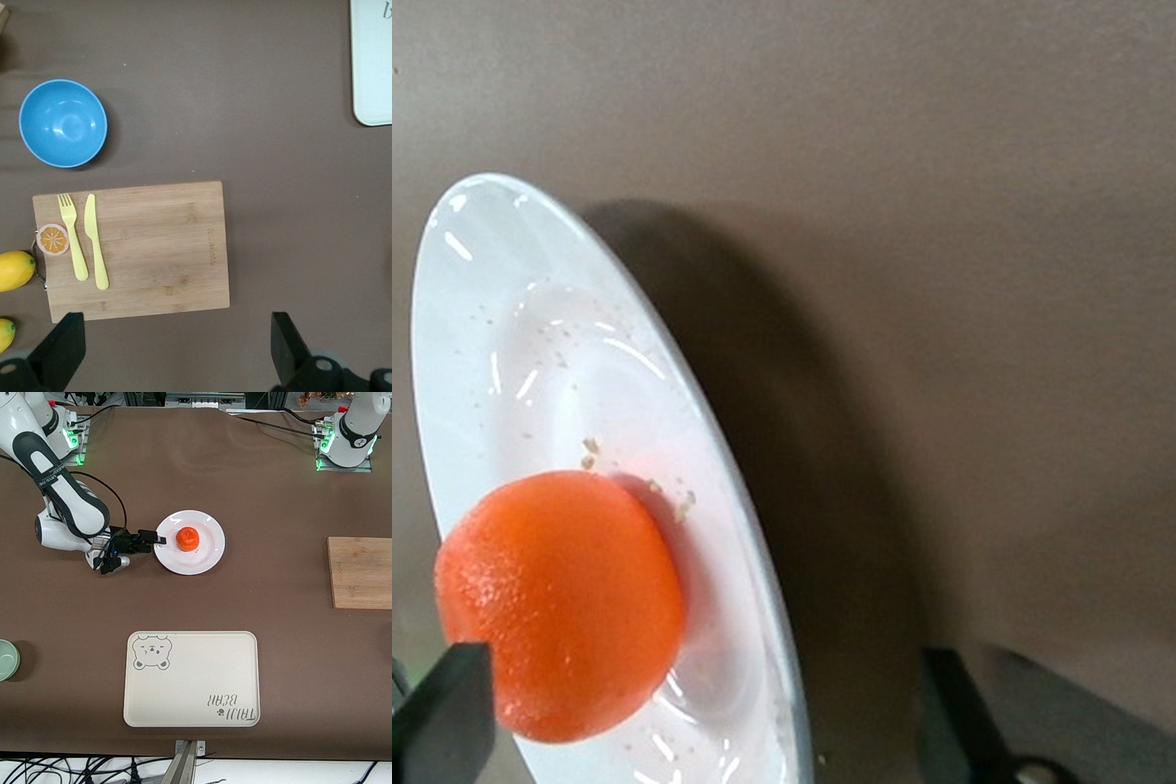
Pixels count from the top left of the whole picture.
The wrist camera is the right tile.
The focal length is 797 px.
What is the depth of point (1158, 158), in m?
0.109
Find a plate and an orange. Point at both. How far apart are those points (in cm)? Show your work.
Plate: pixel (511, 340), depth ~ 26.3 cm
Orange: pixel (563, 606), depth ~ 20.1 cm
Gap across the image ~ 7.8 cm
Depth gap = 26.3 - 20.1 = 6.2 cm
Total distance = sqrt(gap across the image**2 + depth gap**2) = sqrt(7.8**2 + 6.2**2) = 10.0 cm
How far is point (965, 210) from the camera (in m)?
0.135
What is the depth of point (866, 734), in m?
0.187
